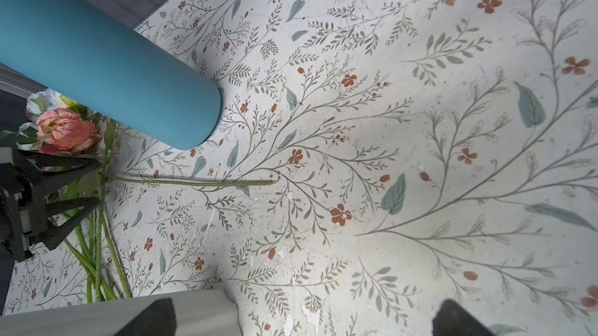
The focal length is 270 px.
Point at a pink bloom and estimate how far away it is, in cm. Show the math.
Pixel: (70, 133)
Opposite edges: (37, 129), (97, 132)
Size in the image = √((97 - 37)² + (132 - 129)²) = 60 px
True size ≈ 11.5 cm
Distance from the camera = focal length · true size / size in the image = 270 · 11.5 / 60 = 51.8 cm
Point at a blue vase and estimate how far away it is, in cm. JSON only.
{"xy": [22, 20], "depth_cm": 20.0}
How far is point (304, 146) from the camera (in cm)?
27.8
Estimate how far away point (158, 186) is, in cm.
38.5
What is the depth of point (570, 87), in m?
0.182
